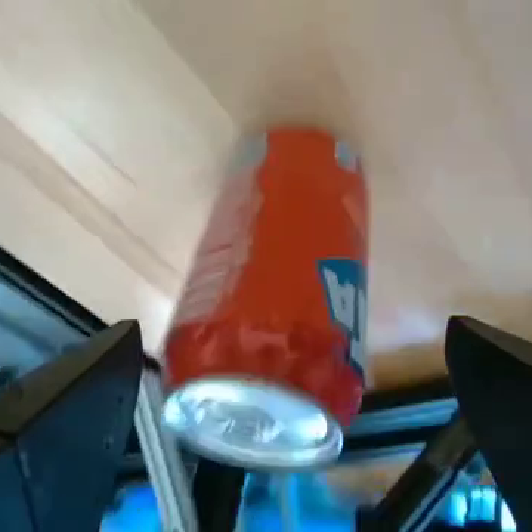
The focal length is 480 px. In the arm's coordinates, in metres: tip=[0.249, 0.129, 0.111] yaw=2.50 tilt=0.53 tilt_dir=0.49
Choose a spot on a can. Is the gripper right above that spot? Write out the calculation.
Can: at (263, 345)
Where the gripper would land: (303, 343)
Gap right in the image ≈ -0.008 m
Gap up in the image ≈ 0.000 m
Image right, in the arm's axes = (cos(yaw), sin(yaw)) = (cos(2.50), sin(2.50)) = (-0.801, 0.598)
Image up, in the arm's axes = (-sin(yaw), cos(yaw)) = (-0.598, -0.801)
Move = gap right * image right + gap up * image up = -0.008 * (-0.801, 0.598) + 0.000 * (-0.598, -0.801) = (0.006, -0.005) m
New position = tip + move = (0.249, 0.129) + (0.006, -0.005) = (0.255, 0.124) m
Distance to move = sqrt(0.006^2 + (-0.005)^2) = 0.008 m
Lined up (within 0.02 m)? 0.008 < 0.02, so yes
